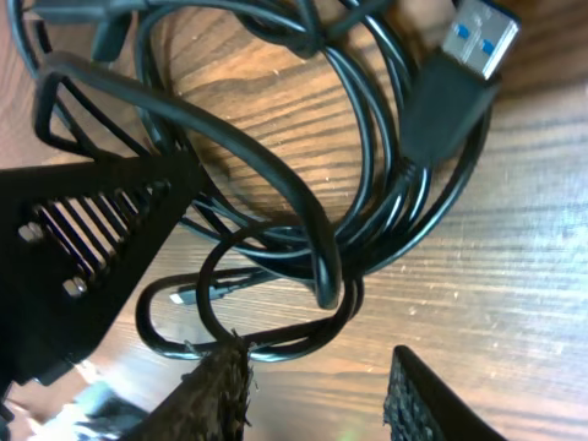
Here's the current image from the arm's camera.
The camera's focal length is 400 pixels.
Is the plug at 457,80 within 1.2 in of the gripper's line of approach? Write 1 for yes and 0 for no.
0
Going 0.3 in along the direction the fingers point: short of the plug at 457,80 still? Write 1 for yes and 0 for no.
1
